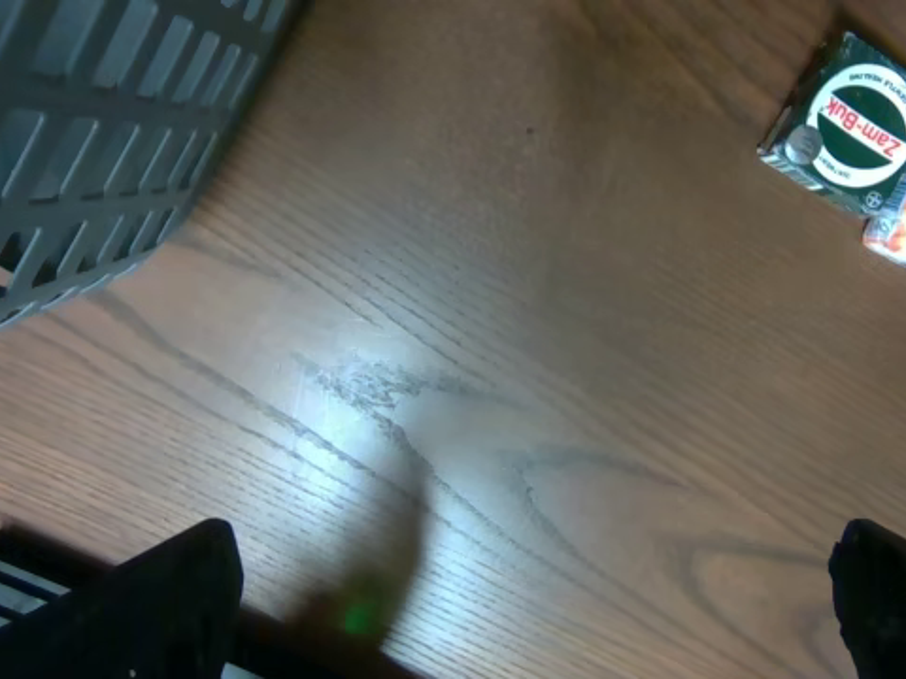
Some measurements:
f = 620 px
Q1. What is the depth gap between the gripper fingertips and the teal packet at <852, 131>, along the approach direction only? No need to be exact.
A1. 23 cm

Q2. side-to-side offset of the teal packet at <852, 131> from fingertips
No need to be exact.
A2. 15 cm to the right

